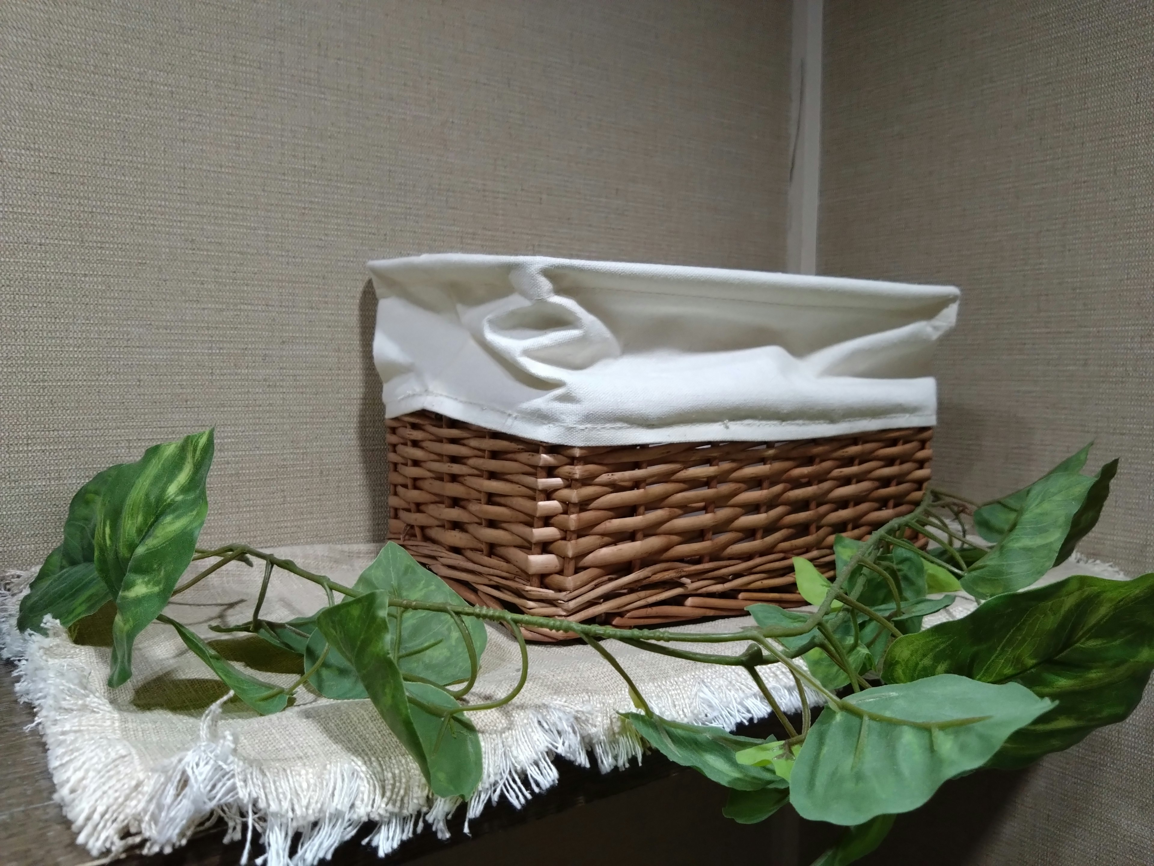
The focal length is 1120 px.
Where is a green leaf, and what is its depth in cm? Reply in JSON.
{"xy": [902, 744], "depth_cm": 39.8}
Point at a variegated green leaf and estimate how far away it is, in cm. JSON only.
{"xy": [149, 536], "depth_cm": 48.5}
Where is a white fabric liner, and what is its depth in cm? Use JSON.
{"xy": [654, 351], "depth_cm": 62.3}
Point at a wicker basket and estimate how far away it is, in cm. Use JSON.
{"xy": [637, 517], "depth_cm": 61.6}
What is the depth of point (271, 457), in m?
0.766
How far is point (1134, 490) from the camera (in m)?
0.793
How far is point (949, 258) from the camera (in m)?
0.928
